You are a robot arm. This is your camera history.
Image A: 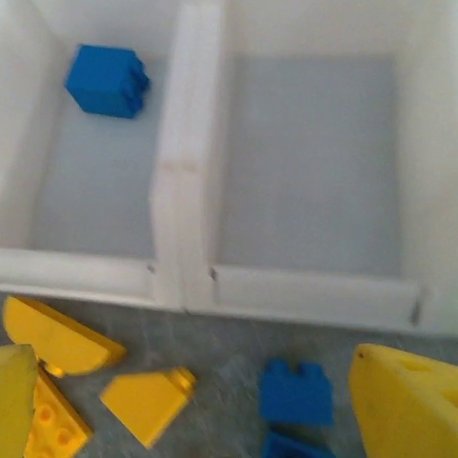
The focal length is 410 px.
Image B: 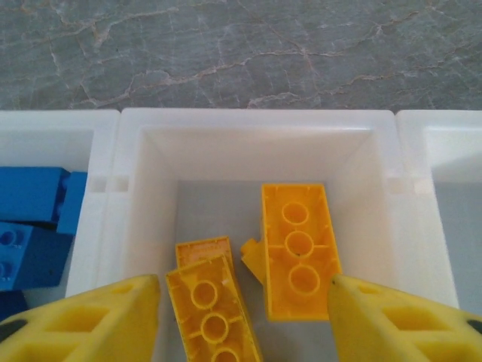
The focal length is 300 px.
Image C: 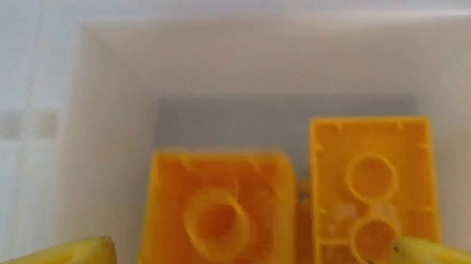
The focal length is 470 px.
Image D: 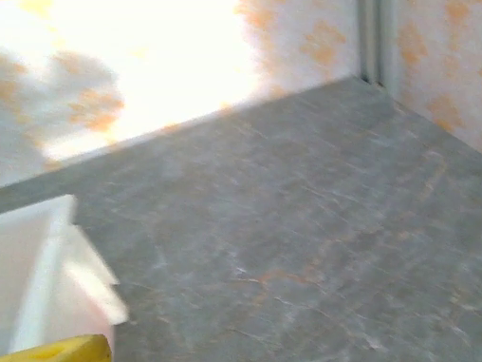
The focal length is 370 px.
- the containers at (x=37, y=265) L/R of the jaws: left
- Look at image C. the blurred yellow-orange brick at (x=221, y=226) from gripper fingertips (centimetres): 3.1
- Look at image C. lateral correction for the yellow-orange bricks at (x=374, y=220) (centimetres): right: 3.0
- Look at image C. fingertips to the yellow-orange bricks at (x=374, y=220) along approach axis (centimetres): 2.3
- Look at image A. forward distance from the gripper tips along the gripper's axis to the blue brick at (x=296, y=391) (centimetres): 6.1
